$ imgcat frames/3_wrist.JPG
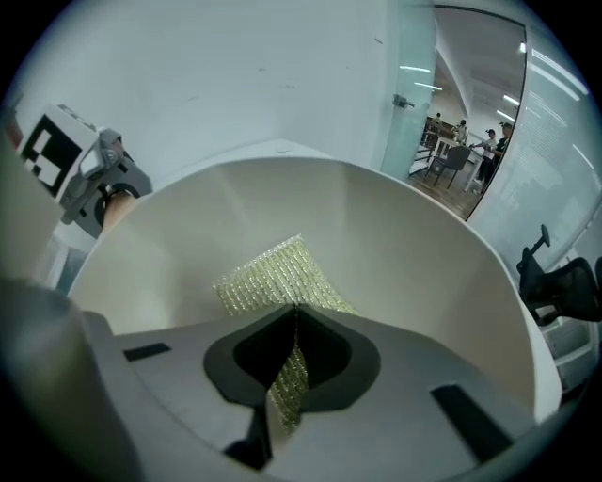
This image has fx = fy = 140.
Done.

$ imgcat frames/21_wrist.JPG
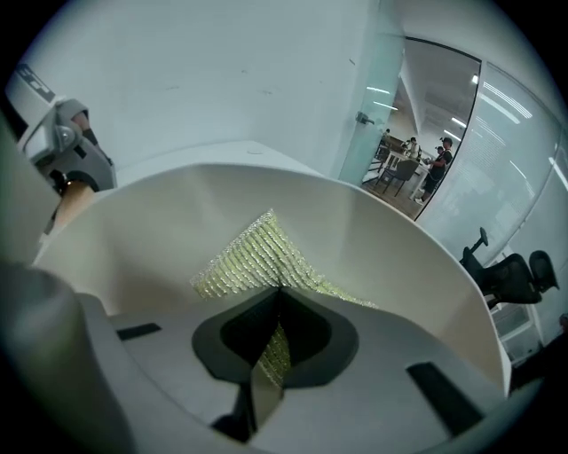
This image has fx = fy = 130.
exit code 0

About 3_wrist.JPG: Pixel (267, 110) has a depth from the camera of 48.1 cm.
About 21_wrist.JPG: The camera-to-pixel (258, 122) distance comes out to 54.9 cm.
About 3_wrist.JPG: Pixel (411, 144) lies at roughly 104.9 cm from the camera.
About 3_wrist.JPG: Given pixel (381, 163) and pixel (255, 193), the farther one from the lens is pixel (381, 163).
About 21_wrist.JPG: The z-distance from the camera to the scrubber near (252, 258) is 11.7 cm.
